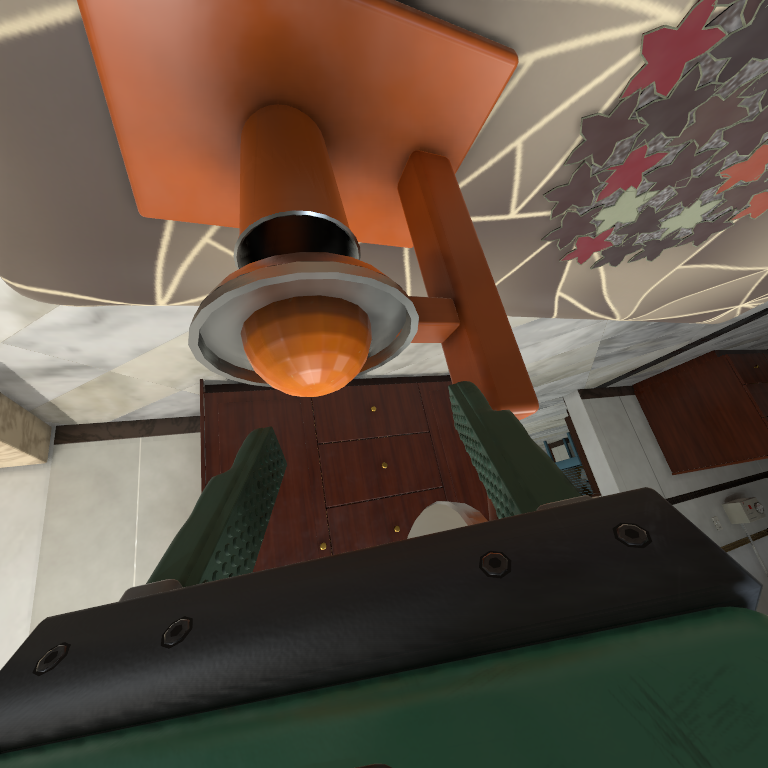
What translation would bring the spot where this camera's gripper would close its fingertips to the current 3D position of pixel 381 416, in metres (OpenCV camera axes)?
(-0.004, 0.138, 1.576)

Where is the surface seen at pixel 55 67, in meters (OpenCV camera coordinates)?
(-0.182, -0.175, 0.200)

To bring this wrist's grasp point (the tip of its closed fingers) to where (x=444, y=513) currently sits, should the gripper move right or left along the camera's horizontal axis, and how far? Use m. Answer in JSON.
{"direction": "right", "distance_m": 0.036}

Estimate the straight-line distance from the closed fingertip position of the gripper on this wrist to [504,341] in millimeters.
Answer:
112

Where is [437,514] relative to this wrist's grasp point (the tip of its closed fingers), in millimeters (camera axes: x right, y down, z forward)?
(34, 45, 22)

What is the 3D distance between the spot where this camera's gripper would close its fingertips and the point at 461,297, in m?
0.114

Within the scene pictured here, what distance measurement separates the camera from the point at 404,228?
34.2 cm

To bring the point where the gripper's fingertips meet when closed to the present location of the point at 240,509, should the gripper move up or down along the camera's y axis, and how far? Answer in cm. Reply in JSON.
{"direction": "down", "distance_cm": 2.0}

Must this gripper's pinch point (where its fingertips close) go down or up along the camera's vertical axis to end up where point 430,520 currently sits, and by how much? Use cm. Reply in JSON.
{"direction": "down", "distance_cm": 5.0}

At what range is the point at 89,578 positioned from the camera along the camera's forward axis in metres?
1.485

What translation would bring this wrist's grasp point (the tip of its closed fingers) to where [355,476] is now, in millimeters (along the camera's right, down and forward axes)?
(-116, 384, 1416)

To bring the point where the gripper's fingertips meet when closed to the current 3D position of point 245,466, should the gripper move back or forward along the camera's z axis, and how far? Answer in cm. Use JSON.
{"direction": "back", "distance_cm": 2.8}

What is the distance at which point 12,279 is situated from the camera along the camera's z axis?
32.1cm

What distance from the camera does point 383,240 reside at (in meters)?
0.352

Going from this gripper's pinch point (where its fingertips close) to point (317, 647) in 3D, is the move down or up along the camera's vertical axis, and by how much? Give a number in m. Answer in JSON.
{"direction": "down", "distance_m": 0.019}

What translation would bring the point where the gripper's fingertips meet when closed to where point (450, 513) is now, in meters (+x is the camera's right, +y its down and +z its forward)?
(0.038, 0.041, 0.012)

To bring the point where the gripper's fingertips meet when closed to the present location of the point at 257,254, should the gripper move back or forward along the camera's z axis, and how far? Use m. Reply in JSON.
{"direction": "forward", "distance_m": 0.078}

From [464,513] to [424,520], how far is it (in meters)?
0.036

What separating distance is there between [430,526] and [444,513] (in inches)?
0.60
